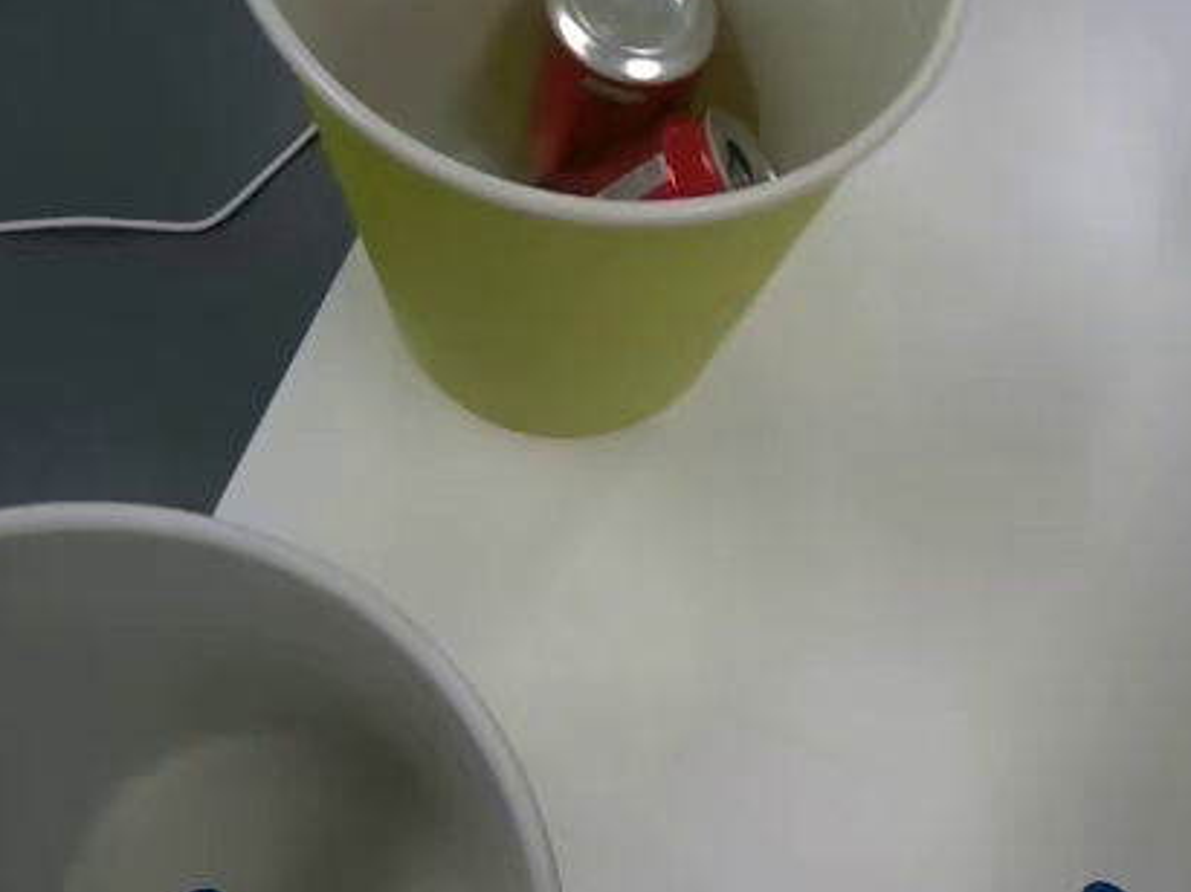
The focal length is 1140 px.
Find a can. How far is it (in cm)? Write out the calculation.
Pixel: (621, 41)
Edges: (543, 54), (695, 74)
Apparent size = sqrt((695 - 543)**2 + (74 - 54)**2) = 153 px
True size ~ 5.6 cm
Distance = focal length * true size / apparent size = 1140 * 5.6 / 153 = 41.7 cm
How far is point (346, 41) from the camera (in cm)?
39.1
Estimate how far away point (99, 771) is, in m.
0.447
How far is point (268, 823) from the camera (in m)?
0.464
